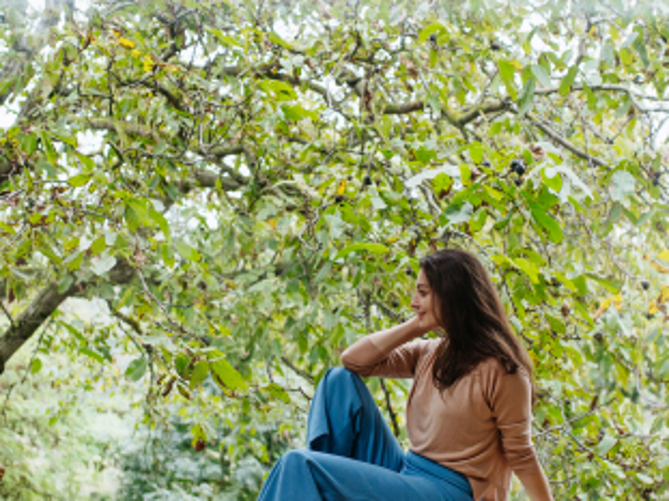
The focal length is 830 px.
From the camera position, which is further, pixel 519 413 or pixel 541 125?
pixel 541 125

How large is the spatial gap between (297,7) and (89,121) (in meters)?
0.78

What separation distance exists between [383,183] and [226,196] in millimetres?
515

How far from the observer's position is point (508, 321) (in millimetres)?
2576

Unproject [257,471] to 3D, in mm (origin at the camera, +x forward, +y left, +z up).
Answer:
(2675, 252, -724)

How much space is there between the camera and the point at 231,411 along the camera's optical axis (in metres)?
2.70

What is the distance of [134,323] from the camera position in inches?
107

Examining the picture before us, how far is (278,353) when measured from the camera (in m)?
2.70

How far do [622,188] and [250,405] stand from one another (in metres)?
1.39

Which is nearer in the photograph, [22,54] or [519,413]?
[519,413]

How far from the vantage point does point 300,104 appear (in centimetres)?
272

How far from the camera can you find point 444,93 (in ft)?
9.12

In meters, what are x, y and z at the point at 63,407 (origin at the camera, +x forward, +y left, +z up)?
(2.69, 0.88, -0.51)

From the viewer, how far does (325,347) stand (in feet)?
8.82

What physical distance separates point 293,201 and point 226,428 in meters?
0.77

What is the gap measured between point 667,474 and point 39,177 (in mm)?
2261

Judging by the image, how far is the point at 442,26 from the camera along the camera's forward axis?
2733mm

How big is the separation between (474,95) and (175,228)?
1079 millimetres

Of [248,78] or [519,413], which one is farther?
[248,78]

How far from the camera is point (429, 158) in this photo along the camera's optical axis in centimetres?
267

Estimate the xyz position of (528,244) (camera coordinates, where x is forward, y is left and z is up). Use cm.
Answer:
(272, -64, 2)
